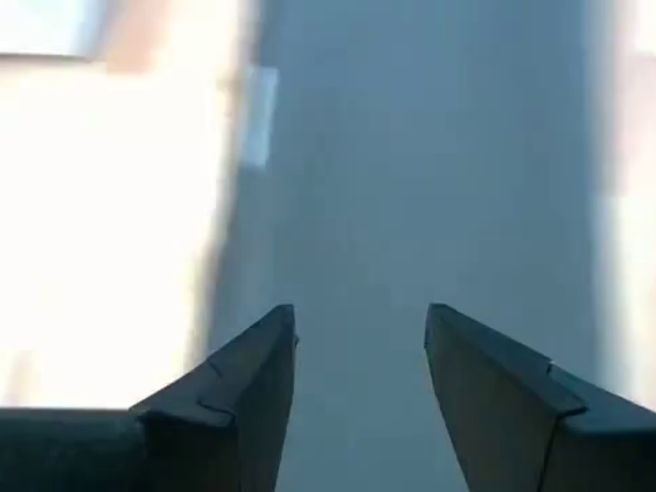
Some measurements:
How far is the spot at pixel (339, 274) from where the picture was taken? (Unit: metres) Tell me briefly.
0.219 meters from the camera.
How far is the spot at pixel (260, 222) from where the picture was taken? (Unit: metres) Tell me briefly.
0.234 meters from the camera.
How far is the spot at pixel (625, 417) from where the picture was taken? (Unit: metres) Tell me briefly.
0.057 meters from the camera.
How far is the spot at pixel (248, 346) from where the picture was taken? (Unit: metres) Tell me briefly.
0.080 meters from the camera.
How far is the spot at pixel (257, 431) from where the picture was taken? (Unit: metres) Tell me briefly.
0.069 meters from the camera.
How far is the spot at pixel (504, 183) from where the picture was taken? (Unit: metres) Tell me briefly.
0.215 meters from the camera.
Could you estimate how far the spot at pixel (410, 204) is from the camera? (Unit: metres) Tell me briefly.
Depth: 0.221 meters.
